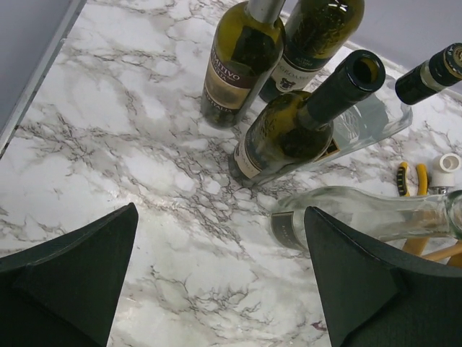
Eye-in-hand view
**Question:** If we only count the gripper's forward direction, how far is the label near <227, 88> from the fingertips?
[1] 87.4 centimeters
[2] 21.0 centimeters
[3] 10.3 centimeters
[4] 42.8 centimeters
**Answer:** [2]

